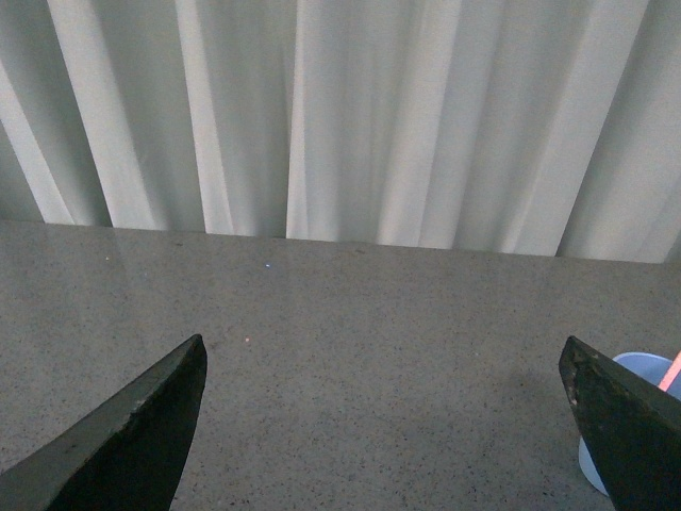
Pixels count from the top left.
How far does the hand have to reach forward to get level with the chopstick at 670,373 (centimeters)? 14.0 centimeters.
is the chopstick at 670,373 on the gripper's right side Yep.
